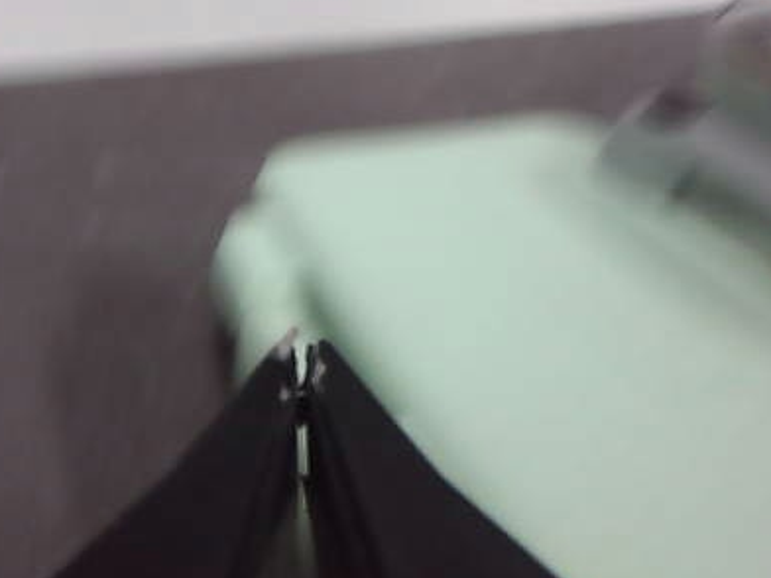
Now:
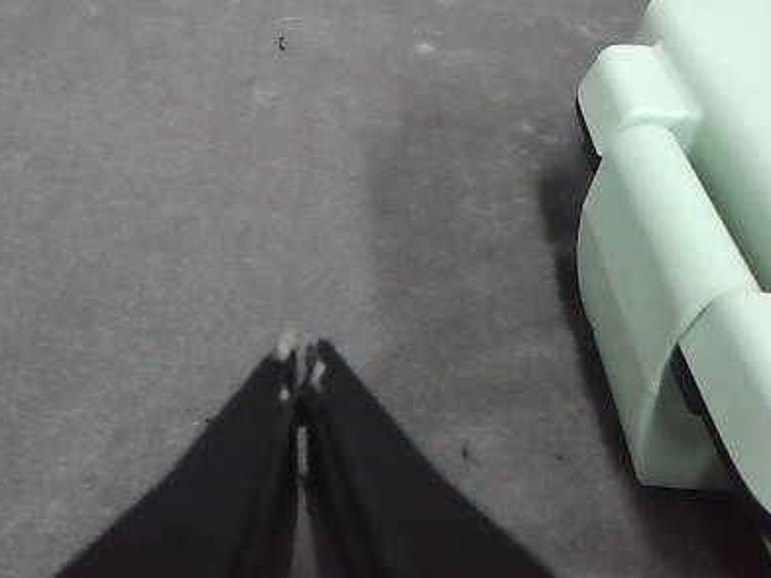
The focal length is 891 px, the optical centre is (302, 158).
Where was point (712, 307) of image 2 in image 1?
hidden
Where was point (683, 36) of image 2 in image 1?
[287, 199]
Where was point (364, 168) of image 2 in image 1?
[43, 376]
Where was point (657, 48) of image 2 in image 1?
[269, 213]
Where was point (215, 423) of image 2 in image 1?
on the gripper
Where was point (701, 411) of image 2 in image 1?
hidden
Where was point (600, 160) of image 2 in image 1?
[242, 328]
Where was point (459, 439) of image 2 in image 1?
out of view
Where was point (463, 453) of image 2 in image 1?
out of view
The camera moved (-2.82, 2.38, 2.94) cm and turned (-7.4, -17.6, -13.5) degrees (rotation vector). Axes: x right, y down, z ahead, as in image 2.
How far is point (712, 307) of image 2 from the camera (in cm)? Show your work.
In image 1: hidden, so can't triangulate
Depth by eye ≈ 20.7 cm
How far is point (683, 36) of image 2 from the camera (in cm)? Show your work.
In image 1: (287, 199)
Lens distortion: small
Corrected for the turn = (287, 199) rotated by (7.4, 17.6, 13.5) degrees = (570, 112)
Parallax in x = 570 - 683 = -113 px
Pixels from centre = 570 - 302 = 268 px
Depth = (focal length · move right - pixels from centre · move ahead) / parallax = (891 · (-2.82) - 268 · 2.94) / (-113) = (-2512.62 - 787.92) / (-113) = -3300.54 / (-113) = 29.2 cm
